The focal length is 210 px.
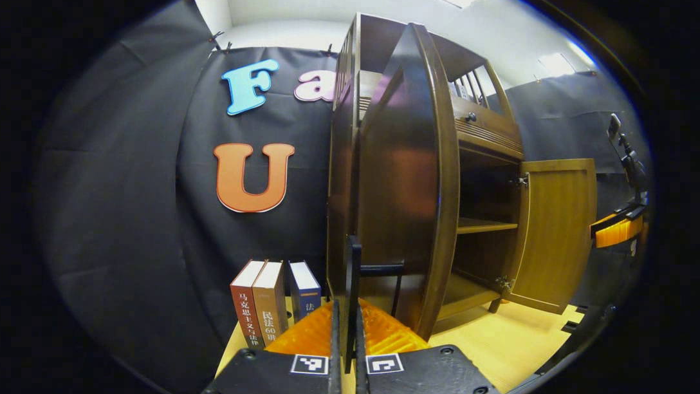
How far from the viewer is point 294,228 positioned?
29.11 inches

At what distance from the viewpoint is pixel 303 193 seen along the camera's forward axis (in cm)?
75.0

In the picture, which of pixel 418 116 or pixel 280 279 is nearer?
pixel 418 116

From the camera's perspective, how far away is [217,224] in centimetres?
63.6

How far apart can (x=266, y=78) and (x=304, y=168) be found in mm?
503

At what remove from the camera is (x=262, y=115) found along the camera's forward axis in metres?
0.697

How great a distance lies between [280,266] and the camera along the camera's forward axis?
389mm

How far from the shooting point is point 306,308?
30.0 cm

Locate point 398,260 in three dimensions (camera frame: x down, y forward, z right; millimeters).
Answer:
(54, 147, 37)

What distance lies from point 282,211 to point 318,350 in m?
0.700

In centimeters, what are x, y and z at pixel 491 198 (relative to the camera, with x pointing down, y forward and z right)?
(-0.3, 58.4, 48.5)

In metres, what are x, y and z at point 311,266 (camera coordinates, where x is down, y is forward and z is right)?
(0.312, 0.759, -0.152)

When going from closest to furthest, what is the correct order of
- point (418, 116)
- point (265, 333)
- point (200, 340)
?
1. point (418, 116)
2. point (265, 333)
3. point (200, 340)

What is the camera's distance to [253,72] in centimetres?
66.9

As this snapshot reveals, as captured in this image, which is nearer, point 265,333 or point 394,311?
point 394,311

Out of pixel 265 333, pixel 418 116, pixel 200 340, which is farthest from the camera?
pixel 200 340

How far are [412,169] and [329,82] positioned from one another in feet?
2.804

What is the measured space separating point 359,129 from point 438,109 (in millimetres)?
237

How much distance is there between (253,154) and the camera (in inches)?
27.15

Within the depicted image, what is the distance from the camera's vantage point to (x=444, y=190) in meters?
0.102

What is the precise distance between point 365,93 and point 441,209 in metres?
0.331

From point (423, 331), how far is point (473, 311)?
664mm
